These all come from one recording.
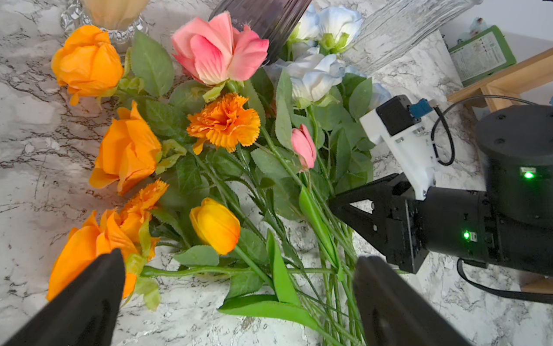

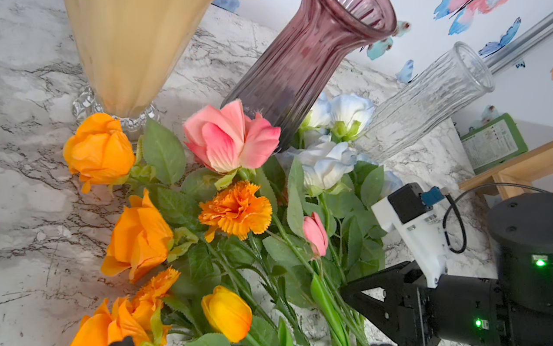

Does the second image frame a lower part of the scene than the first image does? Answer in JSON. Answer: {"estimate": "no"}
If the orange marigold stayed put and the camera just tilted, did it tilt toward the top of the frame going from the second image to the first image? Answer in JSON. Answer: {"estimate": "no"}
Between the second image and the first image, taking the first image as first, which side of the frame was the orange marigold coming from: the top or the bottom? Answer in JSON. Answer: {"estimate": "the top"}
